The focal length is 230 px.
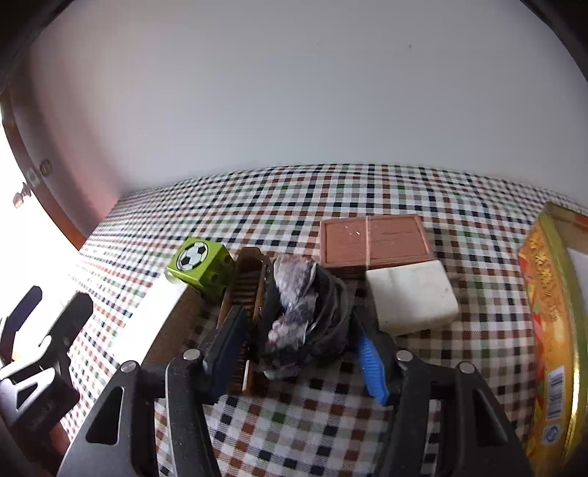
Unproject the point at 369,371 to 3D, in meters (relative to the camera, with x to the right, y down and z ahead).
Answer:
(0.029, 0.046, 0.076)

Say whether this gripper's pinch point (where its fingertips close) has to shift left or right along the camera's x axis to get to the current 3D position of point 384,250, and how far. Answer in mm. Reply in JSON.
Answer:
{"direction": "right", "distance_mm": 49}

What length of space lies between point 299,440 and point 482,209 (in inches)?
8.35

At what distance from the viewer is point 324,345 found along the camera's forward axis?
9.3cm

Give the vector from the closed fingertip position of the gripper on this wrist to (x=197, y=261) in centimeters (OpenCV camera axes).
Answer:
(-6.4, -3.1, 0.7)

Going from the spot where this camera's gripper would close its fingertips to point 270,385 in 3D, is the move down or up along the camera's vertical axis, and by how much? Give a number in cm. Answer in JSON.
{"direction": "down", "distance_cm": 3.2}

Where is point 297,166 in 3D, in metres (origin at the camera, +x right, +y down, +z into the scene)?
(0.002, -0.094, 0.237)

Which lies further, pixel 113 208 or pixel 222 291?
pixel 113 208

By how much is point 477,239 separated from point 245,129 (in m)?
0.247

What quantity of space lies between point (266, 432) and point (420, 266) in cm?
11.6

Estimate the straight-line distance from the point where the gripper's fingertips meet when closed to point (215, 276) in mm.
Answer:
57

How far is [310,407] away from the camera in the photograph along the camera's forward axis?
0.296ft

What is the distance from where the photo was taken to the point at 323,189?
0.198 meters

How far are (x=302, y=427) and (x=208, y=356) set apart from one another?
2.29 inches

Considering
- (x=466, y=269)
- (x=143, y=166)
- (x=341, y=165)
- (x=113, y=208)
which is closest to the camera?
(x=466, y=269)

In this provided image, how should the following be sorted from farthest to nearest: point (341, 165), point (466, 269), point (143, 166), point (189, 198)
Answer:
point (143, 166)
point (189, 198)
point (341, 165)
point (466, 269)

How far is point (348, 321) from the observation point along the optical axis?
0.331 ft

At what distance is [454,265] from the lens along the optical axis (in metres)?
0.119

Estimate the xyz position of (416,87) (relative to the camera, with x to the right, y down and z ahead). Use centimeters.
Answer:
(10.4, -14.4, 13.6)

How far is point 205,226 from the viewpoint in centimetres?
20.5

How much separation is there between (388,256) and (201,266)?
0.363 ft

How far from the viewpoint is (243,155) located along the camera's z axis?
0.249 m

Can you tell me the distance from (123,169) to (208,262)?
0.371 meters

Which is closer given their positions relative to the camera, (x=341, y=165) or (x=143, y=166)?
(x=341, y=165)

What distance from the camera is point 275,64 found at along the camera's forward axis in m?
0.155

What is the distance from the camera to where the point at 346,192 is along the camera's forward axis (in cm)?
18.9
